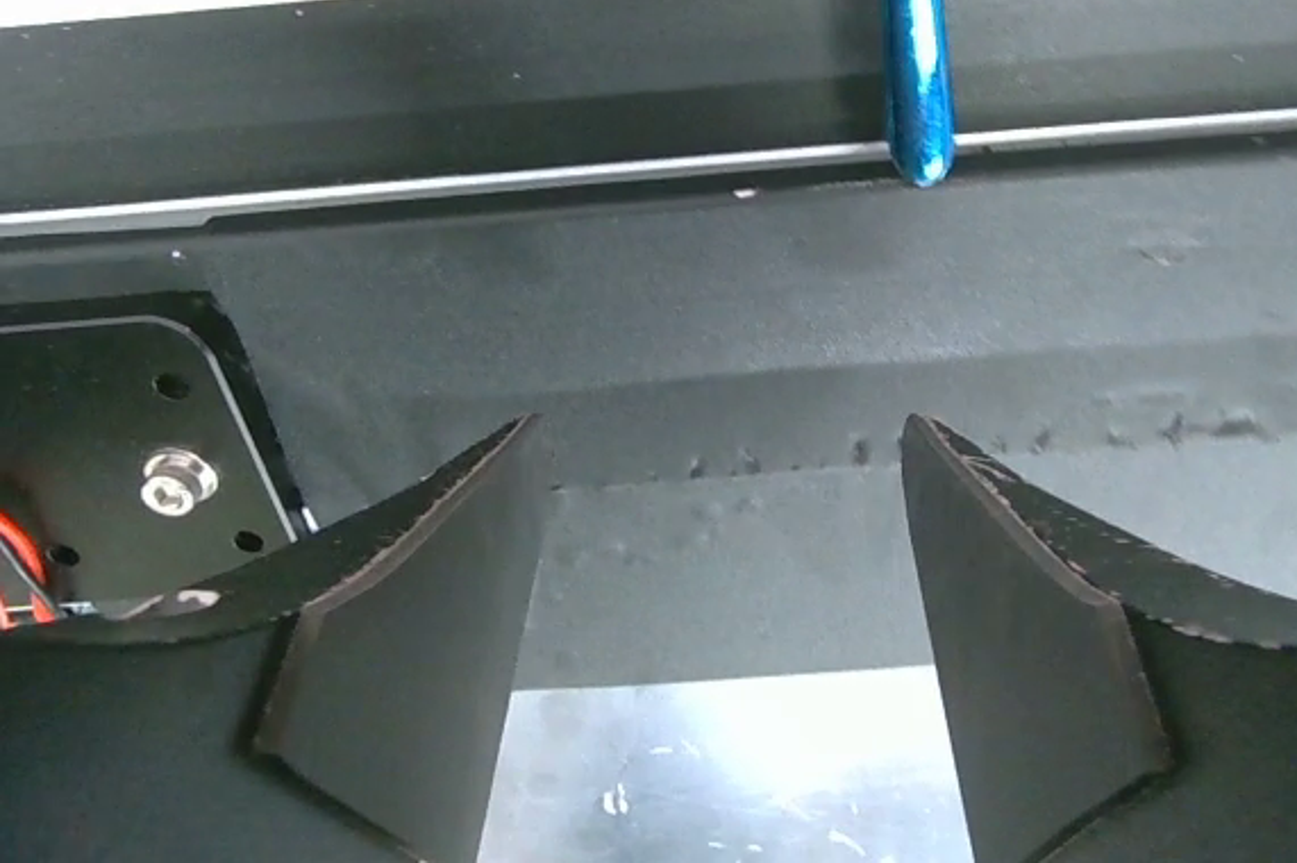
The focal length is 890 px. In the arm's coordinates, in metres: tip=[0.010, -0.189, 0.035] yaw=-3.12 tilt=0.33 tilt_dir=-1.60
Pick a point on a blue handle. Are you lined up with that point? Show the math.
Blue handle: at (916, 44)
Going straight down, the gripper lands at: (723, 344)
Offset right in the picture ≈ 0.031 m
Offset up in the picture ≈ 0.057 m
Picture right, in the arm's axes = (cos(yaw), sin(yaw)) = (cos(-3.12), sin(-3.12)) = (-1.000, -0.022)
Picture up, in the arm's axes = (-sin(yaw), cos(yaw)) = (0.022, -1.000)
Move = offset right · picture right + offset up · picture up = 0.031 · (-1.000, -0.022) + 0.057 · (0.022, -1.000) = (-0.030, -0.058) m
Goal = tip + move = (0.010, -0.189) + (-0.030, -0.058) = (-0.020, -0.247) m
Length of the move = √((-0.030)² + (-0.058)²) = 0.065 m
Lined up (within 0.02 m)? 0.065 ≥ 0.02, so no
